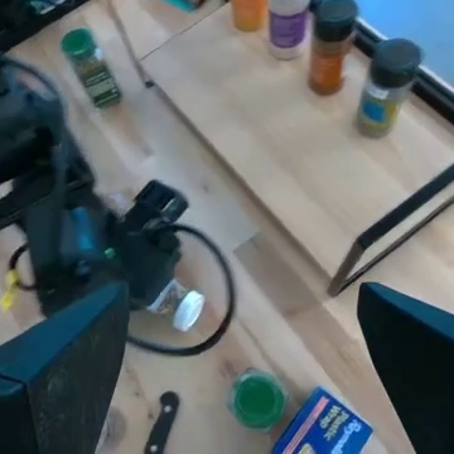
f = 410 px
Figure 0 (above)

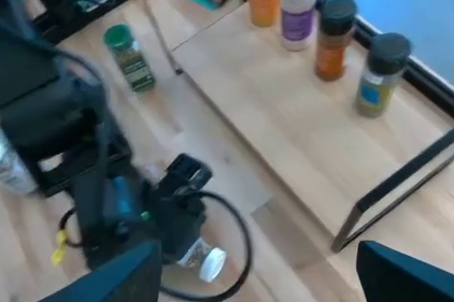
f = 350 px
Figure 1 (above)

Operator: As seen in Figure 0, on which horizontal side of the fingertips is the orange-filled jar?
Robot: Right.
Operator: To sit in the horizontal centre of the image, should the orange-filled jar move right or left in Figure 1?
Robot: Left.
